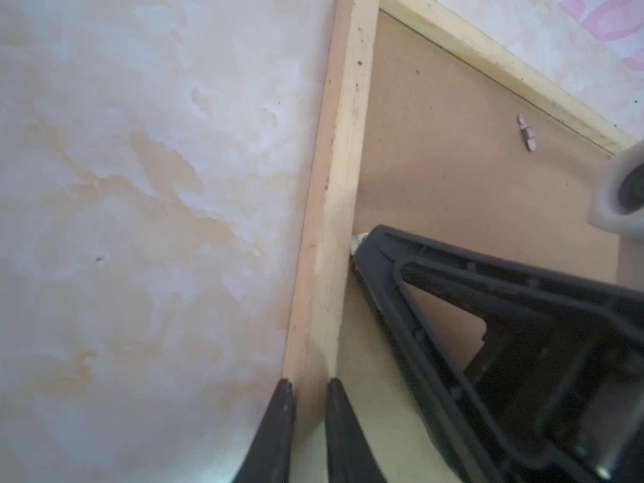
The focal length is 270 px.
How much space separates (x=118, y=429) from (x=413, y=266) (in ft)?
0.36

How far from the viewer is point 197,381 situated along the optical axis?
0.319 ft

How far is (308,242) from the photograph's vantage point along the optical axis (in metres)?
0.11

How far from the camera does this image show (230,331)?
0.340 feet

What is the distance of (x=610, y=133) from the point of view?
222mm

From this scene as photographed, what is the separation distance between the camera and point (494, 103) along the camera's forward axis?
7.03 inches

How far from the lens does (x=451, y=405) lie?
0.07 meters

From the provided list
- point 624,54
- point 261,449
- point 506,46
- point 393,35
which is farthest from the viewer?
point 624,54

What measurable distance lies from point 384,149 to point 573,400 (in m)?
0.11

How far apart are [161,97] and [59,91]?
0.102 ft

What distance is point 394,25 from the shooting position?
5.82 inches

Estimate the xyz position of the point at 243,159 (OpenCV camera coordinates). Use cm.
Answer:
(-3.3, -3.2, 11.2)

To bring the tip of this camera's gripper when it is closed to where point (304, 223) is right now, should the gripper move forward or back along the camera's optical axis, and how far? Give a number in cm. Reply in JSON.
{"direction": "forward", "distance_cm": 2.7}

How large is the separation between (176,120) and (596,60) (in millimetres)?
362

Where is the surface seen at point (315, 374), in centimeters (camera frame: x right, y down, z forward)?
(-0.3, 4.4, 9.7)

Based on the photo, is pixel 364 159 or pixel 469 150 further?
pixel 469 150

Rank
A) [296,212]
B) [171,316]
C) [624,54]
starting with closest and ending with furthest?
[171,316]
[296,212]
[624,54]

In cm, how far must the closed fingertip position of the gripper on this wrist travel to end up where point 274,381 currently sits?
2.0

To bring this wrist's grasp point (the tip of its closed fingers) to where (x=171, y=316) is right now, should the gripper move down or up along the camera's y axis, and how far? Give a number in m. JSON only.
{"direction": "up", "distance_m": 0.025}

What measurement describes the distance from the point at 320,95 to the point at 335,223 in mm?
65

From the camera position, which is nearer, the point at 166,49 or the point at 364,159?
the point at 166,49

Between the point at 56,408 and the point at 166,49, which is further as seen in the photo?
the point at 166,49

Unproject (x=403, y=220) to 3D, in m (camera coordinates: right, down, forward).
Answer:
(0.041, -0.010, 0.141)

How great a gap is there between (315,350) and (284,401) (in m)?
0.02

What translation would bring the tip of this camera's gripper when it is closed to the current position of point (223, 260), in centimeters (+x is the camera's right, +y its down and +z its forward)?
(-3.3, -4.4, 1.1)

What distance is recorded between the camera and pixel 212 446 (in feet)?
0.32

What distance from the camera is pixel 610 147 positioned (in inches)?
9.01
